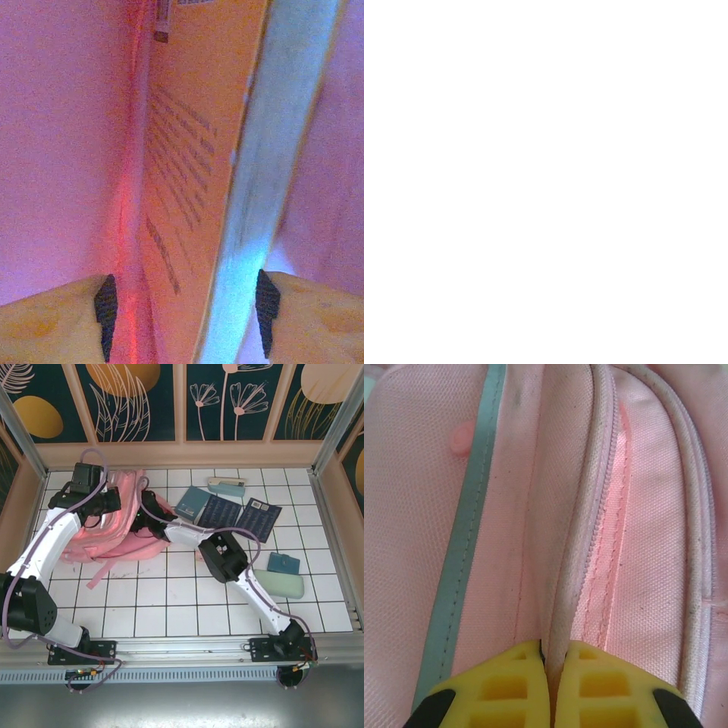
Query: The gripper tips — how far from the thin orange-covered book located at 204,135?
Result: About 1.8 inches.
